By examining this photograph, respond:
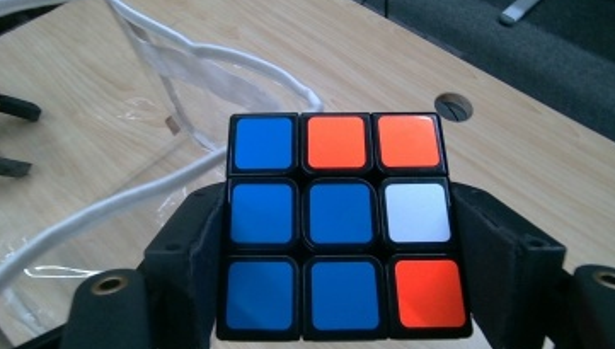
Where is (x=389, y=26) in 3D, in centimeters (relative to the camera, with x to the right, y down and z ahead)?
(12.2, -22.1, 55.5)

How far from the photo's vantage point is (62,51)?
0.509 m

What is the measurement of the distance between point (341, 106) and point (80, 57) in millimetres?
364

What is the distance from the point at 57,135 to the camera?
43.8cm

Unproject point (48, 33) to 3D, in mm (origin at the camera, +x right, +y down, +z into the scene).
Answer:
(-373, -204, 528)

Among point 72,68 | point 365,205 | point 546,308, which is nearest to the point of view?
point 546,308

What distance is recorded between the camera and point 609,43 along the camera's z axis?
1.528 metres

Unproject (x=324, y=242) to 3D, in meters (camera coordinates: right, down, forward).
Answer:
(0.004, 0.016, 0.088)

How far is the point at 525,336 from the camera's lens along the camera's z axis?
0.071 m

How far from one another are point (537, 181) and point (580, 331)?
429mm

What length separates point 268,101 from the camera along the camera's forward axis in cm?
28.1

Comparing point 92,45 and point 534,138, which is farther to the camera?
point 92,45

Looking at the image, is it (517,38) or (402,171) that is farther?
(517,38)

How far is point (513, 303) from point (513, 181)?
40.7 cm

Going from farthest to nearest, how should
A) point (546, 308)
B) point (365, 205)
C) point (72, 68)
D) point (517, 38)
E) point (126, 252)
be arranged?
point (517, 38), point (72, 68), point (126, 252), point (365, 205), point (546, 308)

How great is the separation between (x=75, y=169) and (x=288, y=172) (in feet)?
1.351

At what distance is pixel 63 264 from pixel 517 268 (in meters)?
0.412

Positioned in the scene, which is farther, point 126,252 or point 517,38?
point 517,38

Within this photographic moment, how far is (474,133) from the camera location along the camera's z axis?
1.501 ft

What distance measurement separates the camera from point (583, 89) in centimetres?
139.1

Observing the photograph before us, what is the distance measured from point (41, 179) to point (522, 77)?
1.544 meters

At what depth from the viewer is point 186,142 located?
1.437 feet

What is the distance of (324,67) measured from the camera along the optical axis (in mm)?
507
